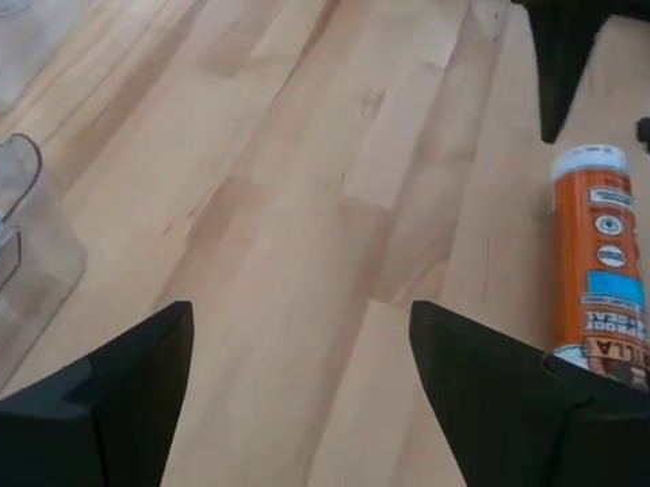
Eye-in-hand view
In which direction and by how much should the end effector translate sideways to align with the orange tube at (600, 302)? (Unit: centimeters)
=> 19.5 centimetres right
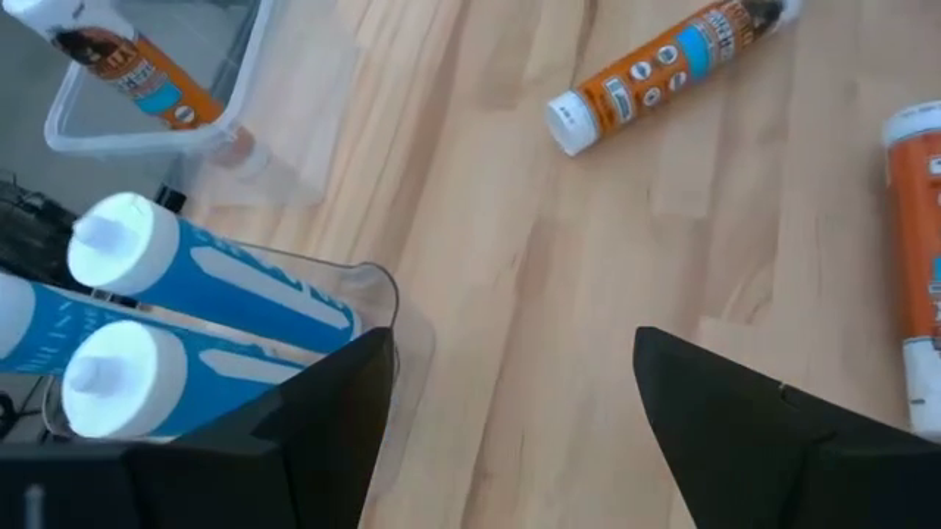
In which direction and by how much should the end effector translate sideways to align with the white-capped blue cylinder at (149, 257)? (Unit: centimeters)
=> 16.0 centimetres left
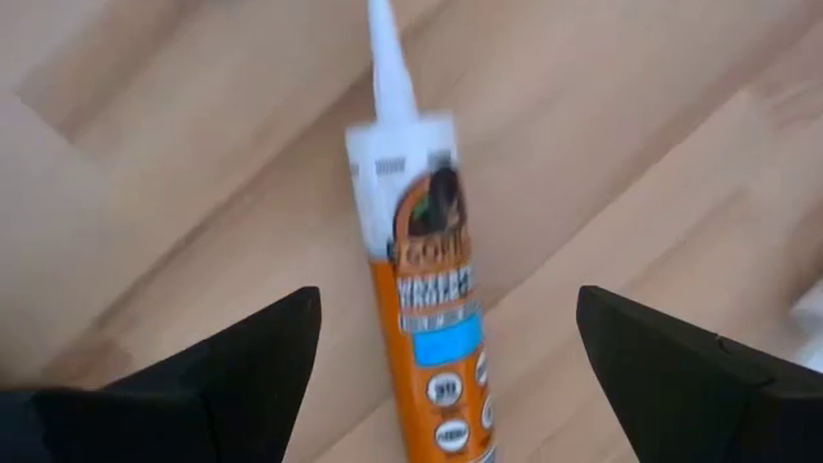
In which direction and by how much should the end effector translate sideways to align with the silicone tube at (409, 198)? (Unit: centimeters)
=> 1.3 centimetres left
